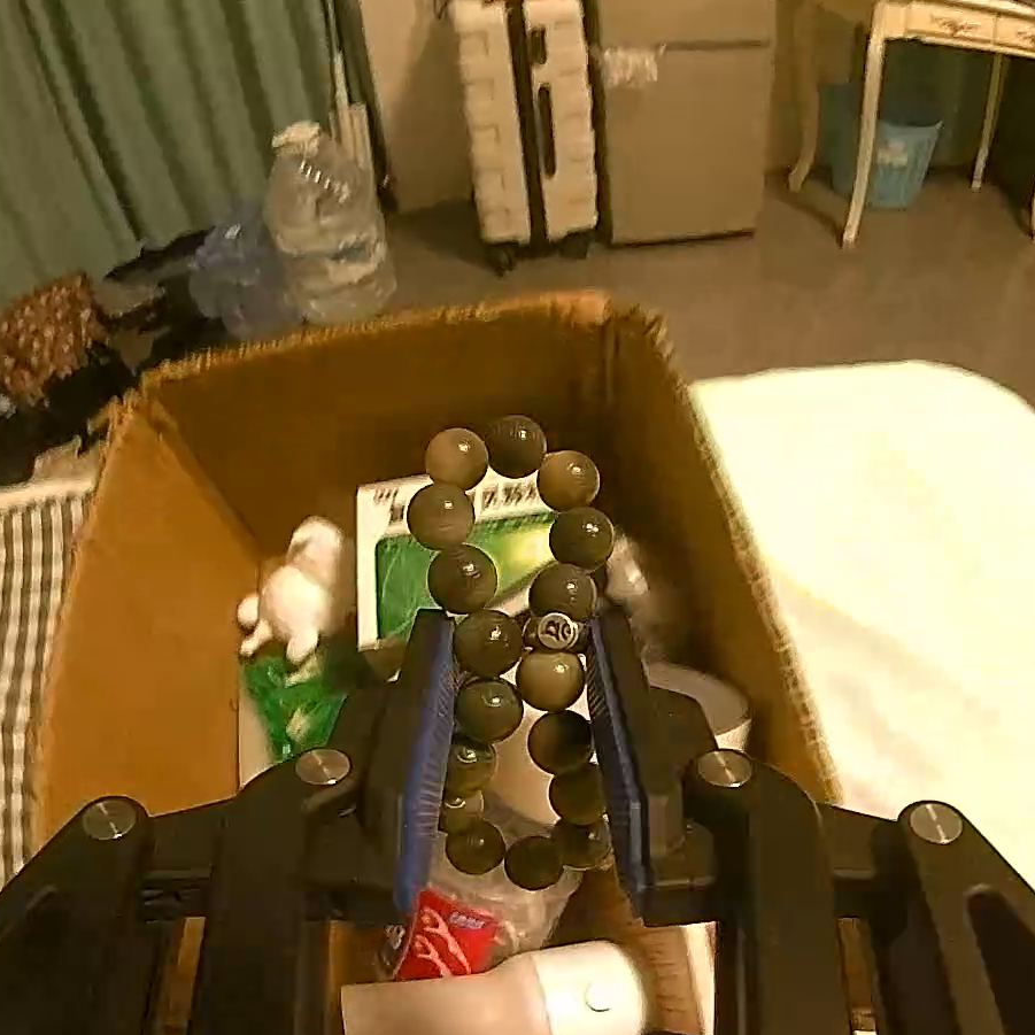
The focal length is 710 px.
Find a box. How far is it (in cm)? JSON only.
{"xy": [244, 442], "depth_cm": 30.7}
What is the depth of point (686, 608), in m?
0.25
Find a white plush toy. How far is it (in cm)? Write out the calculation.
Position in the image: (307, 599)
Edges: (267, 574), (340, 629)
Size in pixels = √((340 - 267)² + (629 - 574)²) = 91 px
Actual size ≈ 4.5 cm
Distance = focal length · actual size / size in pixels = 710 · 4.5 / 91 = 35.1 cm
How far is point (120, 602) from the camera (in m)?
0.24
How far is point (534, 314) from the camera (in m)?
0.28
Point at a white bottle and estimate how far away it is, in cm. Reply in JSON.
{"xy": [326, 225], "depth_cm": 137.8}
